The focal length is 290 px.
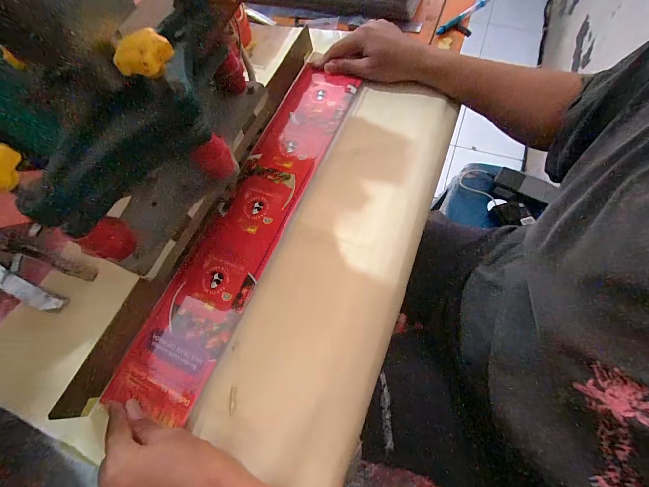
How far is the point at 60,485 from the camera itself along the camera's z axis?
326 mm

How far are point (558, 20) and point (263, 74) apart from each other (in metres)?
1.882

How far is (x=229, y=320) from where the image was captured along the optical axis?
339 millimetres

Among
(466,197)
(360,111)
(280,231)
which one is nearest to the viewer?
(280,231)

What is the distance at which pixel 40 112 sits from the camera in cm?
26.5

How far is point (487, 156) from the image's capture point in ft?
4.486

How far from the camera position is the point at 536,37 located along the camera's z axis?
200.5 centimetres

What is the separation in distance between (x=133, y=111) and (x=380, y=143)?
302 millimetres

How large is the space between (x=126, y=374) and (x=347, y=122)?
421 mm

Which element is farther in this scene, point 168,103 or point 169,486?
point 168,103

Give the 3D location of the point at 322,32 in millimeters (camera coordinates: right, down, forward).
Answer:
(-3, -367, 511)

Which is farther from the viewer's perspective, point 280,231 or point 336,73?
point 336,73

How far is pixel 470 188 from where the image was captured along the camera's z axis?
75.7 centimetres

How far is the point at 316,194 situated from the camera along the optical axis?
1.295ft

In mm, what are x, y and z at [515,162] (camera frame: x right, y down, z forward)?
(870, -370, 1340)

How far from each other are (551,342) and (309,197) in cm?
35.9

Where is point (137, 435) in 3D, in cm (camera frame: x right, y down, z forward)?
(-17.5, 17.9, 27.5)

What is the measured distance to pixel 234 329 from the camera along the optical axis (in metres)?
0.333

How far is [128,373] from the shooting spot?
12.83 inches

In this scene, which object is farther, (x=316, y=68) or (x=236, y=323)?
(x=316, y=68)

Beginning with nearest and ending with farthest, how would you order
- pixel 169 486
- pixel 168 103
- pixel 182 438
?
pixel 169 486 < pixel 182 438 < pixel 168 103

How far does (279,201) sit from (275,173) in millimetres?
43

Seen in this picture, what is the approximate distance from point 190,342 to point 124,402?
87mm
